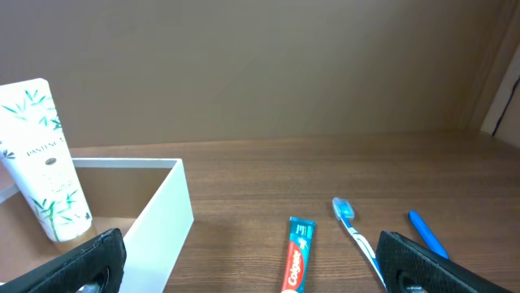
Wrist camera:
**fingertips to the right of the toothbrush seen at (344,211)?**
Nope

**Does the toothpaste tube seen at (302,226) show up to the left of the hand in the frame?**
Nope

